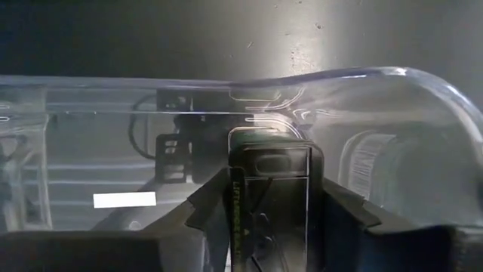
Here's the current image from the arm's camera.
[request] my fingertips and the dark container located at (269, 199), less than 1 centimeter apart?
[reply] no
